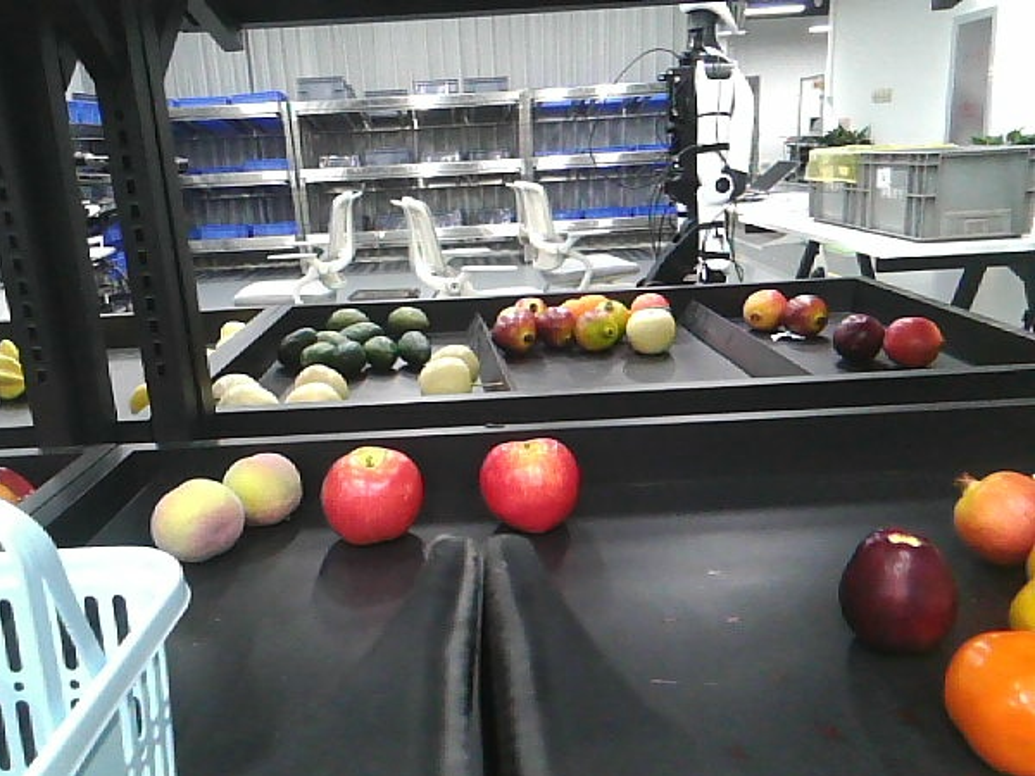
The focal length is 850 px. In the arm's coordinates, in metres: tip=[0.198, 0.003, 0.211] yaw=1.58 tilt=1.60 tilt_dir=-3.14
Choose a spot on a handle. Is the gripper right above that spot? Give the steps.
Handle: at (9, 525)
Where the gripper would land: below the picture
Gap right in the picture ≈ -0.179 m
Gap up in the picture ≈ 0.196 m
Picture right, in the arm's axes = (cos(yaw), sin(yaw)) = (cos(1.58), sin(1.58)) = (-0.009, 1.000)
Picture up, in the arm's axes = (-sin(yaw), cos(yaw)) = (-1.000, -0.009)
Move = gap right × picture right + gap up × picture up = -0.179 × (-0.009, 1.000) + 0.196 × (-1.000, -0.009) = (-0.194, -0.181) m
Goal = tip + move = (0.198, 0.003) + (-0.194, -0.181) = (0.004, -0.178) m
Distance to move = √((-0.194)² + (-0.181)²) = 0.265 m
Lined up (within 0.02 m)? 0.265 ≥ 0.02, so no
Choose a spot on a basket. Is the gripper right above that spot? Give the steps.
Basket: at (31, 616)
Where the gripper would land: below the picture
Gap right in the picture ≈ -0.167 m
Gap up in the picture ≈ 0.176 m
Picture right, in the arm's axes = (cos(yaw), sin(yaw)) = (cos(1.58), sin(1.58)) = (-0.009, 1.000)
Picture up, in the arm's axes = (-sin(yaw), cos(yaw)) = (-1.000, -0.009)
Move = gap right × picture right + gap up × picture up = -0.167 × (-0.009, 1.000) + 0.176 × (-1.000, -0.009) = (-0.174, -0.169) m
Goal = tip + move = (0.198, 0.003) + (-0.174, -0.169) = (0.024, -0.166) m
Distance to move = √((-0.174)² + (-0.169)²) = 0.243 m
Lined up (within 0.02 m)? 0.243 ≥ 0.02, so no
